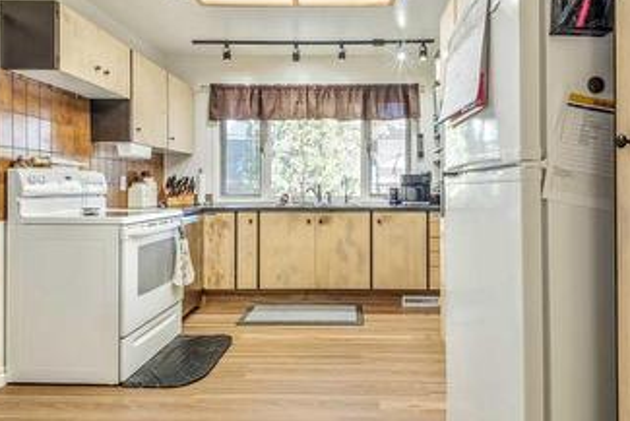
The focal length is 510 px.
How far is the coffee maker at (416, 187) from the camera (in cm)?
482.6
